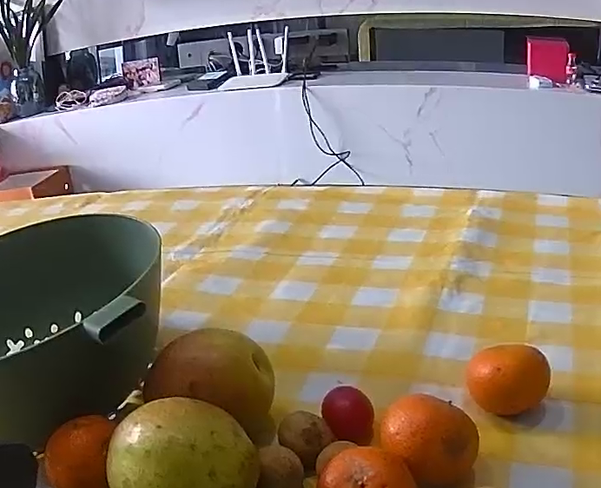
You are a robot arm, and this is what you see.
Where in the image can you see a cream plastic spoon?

Not in the image

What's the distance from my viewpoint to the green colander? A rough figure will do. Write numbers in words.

Forty-six centimetres

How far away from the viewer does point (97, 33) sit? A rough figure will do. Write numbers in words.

Two hundred twenty-six centimetres

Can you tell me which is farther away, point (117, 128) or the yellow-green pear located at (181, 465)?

Point (117, 128)

